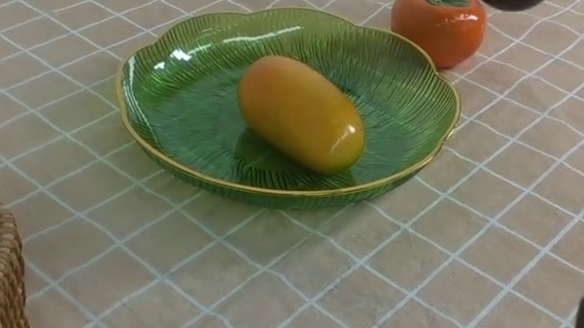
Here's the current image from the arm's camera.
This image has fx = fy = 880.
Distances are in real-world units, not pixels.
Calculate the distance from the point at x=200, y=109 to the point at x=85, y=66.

~0.114 m

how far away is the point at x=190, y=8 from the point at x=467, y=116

Estimated: 0.281 m.

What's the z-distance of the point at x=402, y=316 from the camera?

0.522 m, roughly.

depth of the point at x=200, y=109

That's 0.669 m.

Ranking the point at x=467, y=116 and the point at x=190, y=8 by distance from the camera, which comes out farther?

The point at x=190, y=8 is more distant.

